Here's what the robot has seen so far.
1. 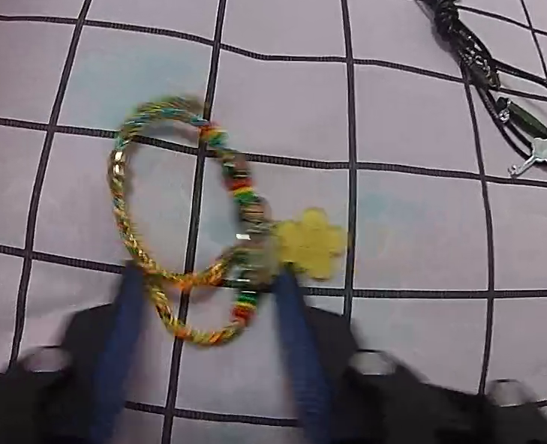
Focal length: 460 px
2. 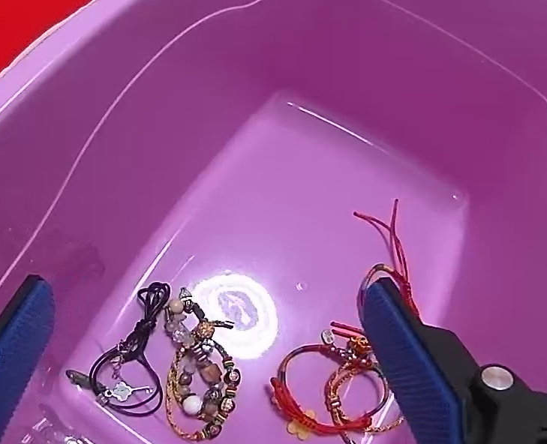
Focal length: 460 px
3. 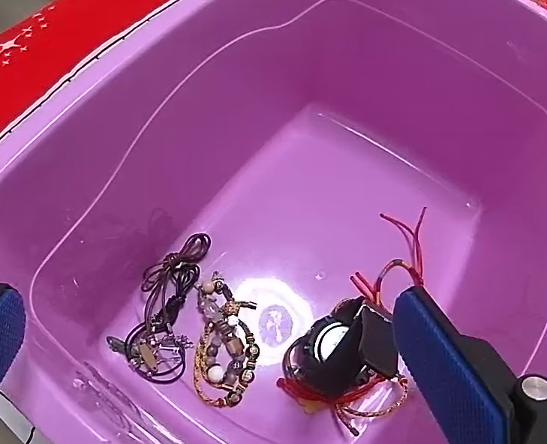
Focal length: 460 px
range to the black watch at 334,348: 0.279 m
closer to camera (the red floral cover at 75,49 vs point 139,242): point 139,242
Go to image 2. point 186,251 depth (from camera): 0.306 m
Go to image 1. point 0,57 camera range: 0.126 m
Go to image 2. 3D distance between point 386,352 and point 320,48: 0.288 m
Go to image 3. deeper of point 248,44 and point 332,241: point 332,241
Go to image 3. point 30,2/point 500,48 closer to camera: point 500,48
